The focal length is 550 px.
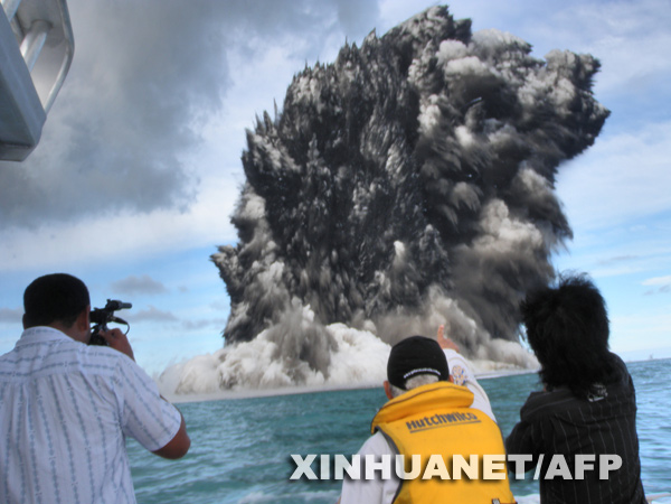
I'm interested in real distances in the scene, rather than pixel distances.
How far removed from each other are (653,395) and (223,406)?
19.6 meters

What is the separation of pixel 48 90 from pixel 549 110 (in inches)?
1668

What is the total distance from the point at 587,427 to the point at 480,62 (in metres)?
41.6

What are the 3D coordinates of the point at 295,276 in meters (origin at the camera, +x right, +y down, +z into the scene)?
(-2.76, 1.67, 38.31)

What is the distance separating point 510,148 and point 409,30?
11.9m

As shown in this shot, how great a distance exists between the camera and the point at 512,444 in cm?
188

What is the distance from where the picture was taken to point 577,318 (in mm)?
1883

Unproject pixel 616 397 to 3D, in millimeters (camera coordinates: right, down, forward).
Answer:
(939, 484, 1841)

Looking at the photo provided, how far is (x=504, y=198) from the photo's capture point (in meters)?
40.8

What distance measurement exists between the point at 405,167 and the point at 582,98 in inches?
576

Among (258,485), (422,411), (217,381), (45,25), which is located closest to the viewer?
(422,411)

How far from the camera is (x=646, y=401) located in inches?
635

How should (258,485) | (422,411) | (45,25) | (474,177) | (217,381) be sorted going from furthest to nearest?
(474,177) → (217,381) → (258,485) → (45,25) → (422,411)

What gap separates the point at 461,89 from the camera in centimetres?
3978

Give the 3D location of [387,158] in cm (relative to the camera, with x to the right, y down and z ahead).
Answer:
(373, -669, 3950)

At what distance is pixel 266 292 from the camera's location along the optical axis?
37.5m

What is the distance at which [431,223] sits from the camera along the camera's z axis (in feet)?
134

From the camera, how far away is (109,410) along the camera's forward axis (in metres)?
1.65

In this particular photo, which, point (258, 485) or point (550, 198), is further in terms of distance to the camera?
point (550, 198)

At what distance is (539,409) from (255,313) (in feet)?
120

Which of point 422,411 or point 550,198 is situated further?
point 550,198

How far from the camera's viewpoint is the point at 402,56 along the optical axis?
1678 inches

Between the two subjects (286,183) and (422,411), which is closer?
(422,411)
